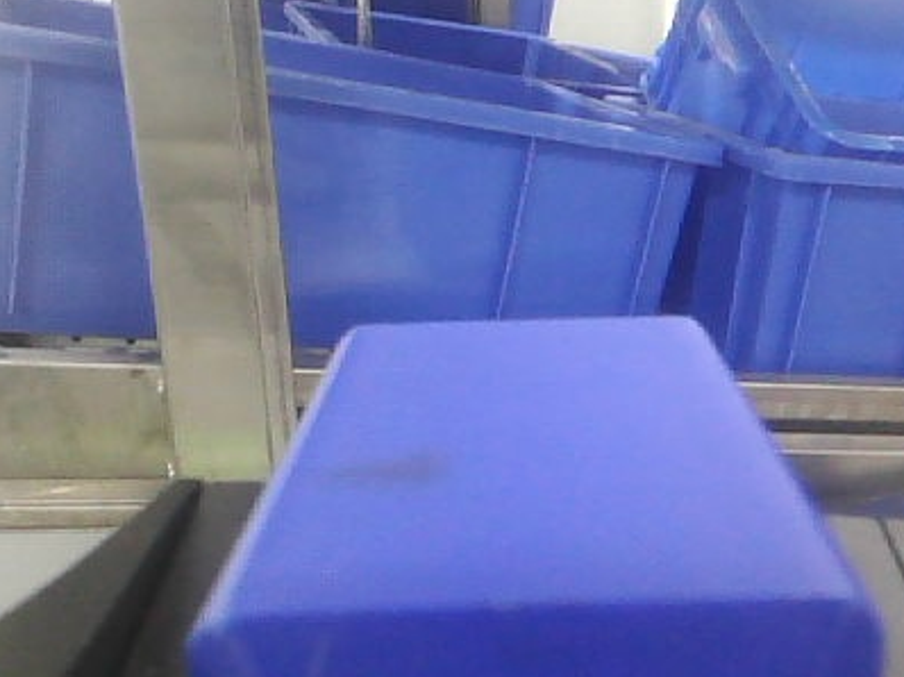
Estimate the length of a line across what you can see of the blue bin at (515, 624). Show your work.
Real size ≈ 4.1 cm
Edge pixels: (198, 624), (877, 624)
Size in pixels = 877 − 198 = 679 px
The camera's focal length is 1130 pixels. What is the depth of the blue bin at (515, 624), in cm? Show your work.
Depth = focal length × real size ÷ size in pixels = 1130 × 4.1 ÷ 679 = 6.8 cm
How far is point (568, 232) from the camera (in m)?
0.747
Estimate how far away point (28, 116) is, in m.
0.598
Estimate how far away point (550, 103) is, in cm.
92.3
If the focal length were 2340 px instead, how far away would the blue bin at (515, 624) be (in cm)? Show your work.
Depth = focal length × real size ÷ size in pixels = 2340 × 4.1 ÷ 679 = 14.1 cm
